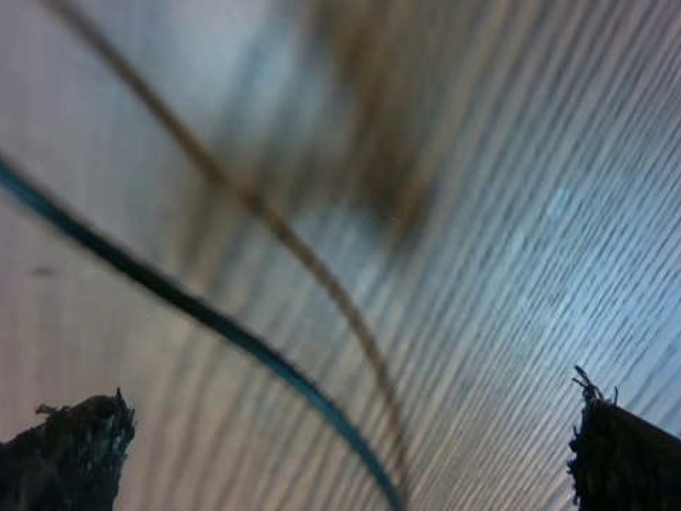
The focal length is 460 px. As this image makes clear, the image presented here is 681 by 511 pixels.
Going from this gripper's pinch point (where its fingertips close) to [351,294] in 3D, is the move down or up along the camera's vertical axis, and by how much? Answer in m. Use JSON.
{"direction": "up", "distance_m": 0.022}

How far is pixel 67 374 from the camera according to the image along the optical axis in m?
0.16

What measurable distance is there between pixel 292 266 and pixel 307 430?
0.218ft

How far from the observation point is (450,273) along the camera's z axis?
13.8 cm

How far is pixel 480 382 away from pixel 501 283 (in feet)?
0.13

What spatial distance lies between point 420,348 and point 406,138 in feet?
0.22

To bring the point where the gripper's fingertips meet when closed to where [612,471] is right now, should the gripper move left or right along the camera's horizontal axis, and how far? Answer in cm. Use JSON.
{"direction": "right", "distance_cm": 4.6}

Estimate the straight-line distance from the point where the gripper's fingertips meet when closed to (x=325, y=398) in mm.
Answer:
67

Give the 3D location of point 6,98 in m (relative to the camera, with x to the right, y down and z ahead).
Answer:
(-0.086, -0.041, 0.121)

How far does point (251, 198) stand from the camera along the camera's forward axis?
5.12 inches

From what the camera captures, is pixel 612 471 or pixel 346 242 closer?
pixel 612 471

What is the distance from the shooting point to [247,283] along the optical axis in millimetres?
142

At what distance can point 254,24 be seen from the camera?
111 millimetres

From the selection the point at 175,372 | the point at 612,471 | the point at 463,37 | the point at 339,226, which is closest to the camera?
the point at 612,471

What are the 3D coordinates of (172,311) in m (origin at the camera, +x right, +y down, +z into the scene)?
(-0.053, 0.018, 0.147)

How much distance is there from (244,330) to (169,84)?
7.5cm

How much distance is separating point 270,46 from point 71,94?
2.10 inches

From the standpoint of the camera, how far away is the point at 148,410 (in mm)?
165

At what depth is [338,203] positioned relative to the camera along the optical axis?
0.427 feet

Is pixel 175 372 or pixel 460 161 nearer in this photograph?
pixel 460 161

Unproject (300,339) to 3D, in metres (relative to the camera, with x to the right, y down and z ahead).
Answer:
(-0.013, 0.027, 0.150)

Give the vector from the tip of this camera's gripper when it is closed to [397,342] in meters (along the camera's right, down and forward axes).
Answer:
(0.015, -0.006, 0.055)

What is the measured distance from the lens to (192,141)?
12.4 cm

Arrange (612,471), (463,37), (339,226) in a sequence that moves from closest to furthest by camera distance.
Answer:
(612,471), (463,37), (339,226)

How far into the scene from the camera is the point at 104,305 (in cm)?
14.7

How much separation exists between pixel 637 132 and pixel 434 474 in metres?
0.14

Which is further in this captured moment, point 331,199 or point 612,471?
point 331,199
